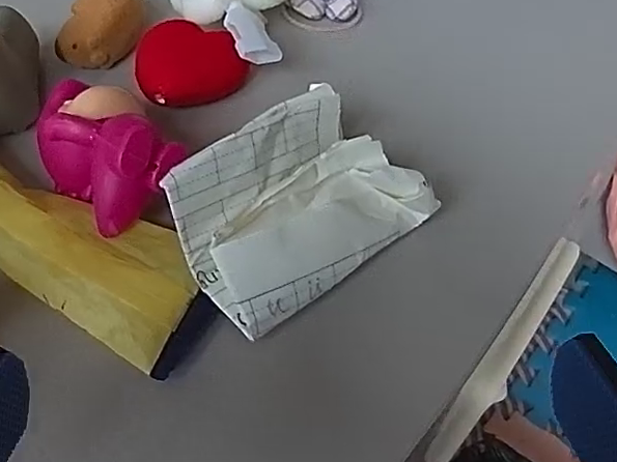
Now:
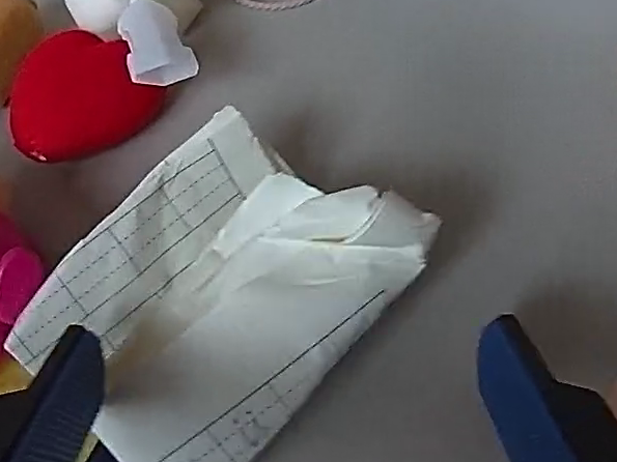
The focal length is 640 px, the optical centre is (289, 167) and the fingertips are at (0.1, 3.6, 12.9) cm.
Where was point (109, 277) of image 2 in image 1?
[240, 170]
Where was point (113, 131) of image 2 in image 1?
[216, 90]
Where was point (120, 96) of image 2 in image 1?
[223, 67]
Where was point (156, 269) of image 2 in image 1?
[262, 171]
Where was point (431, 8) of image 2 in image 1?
[425, 45]
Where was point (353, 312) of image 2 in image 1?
[386, 236]
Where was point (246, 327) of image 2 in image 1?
[328, 227]
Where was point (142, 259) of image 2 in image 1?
[258, 161]
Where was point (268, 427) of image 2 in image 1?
[320, 291]
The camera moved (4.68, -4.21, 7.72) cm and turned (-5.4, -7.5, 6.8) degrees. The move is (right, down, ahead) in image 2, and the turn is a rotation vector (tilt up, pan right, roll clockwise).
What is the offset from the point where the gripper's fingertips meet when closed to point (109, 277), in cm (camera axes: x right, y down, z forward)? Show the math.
Match in image 1: (240, 170)
Lens distortion: small
With the camera's turn undone = (240, 170) rotated by (5.4, 7.5, -6.8) degrees = (321, 110)
Shift in x = 321 - 109 = 212 px
Pixels from centre = 321 - 289 = 32 px
Depth = (focal length × move right - pixels from centre × move ahead) / shift = (640 × 4.68 - 32 × 7.72) / 212 = (2995.2 - 247.04) / 212 = 2748.16 / 212 = 13.0 cm
Right of the camera ≈ -3.8 cm
Down from the camera ≈ 2.3 cm
Offset = (right, down, depth) - fingertips = (-3.8, 2.3, 13.0) - (0.1, 3.6, 12.9) = (-3.9, -1.3, 0.1) cm
Between the fingers? maybe
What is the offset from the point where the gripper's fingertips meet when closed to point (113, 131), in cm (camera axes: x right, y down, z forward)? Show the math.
Match in image 1: (216, 90)
Lens distortion: small
With the camera's turn undone = (216, 90) rotated by (5.4, 7.5, -6.8) degrees = (287, 33)
Shift in x = 287 - 113 = 174 px
Pixels from centre = 287 - 289 = -2 px
Depth = (focal length × move right - pixels from centre × move ahead) / shift = (640 × 4.68 - (-2) × 7.72) / 174 = (2995.2 - (-15.44)) / 174 = 3010.64 / 174 = 17.3 cm
Right of the camera = (x - centre x) × depth / focal length = (113 - 289) × 17.3 / 640 = -4.8 cm
Down from the camera = (y - centre y) × depth / focal length = (131 - 167) × 17.3 / 640 = -1.0 cm
Offset = (right, down, depth) - fingertips = (-4.8, -1.0, 17.3) - (0.1, 3.6, 12.9) = (-4.9, -4.6, 4.4) cm
Between the fingers? no
